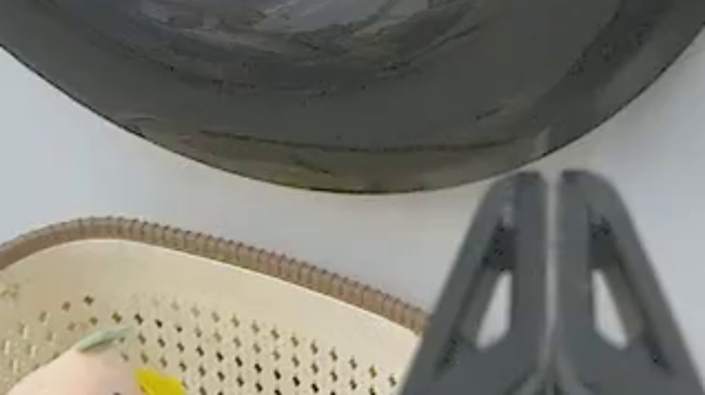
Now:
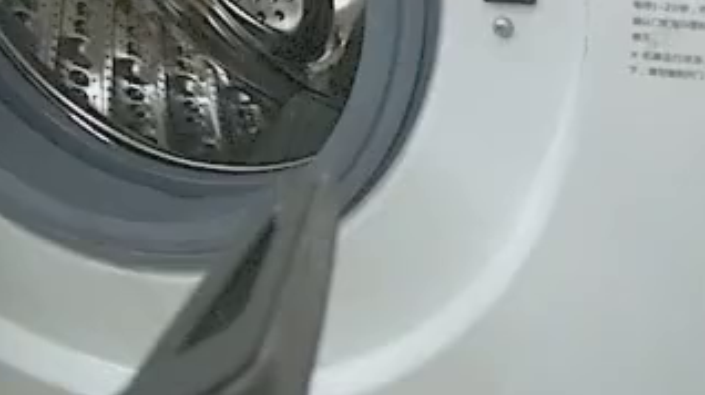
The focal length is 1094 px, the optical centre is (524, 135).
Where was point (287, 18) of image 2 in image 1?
out of view
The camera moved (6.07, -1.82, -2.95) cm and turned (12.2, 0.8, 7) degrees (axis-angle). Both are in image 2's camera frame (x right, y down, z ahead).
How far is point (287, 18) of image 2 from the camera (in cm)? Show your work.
In image 1: out of view, so can't triangulate
Estimated depth ≈ 90.7 cm
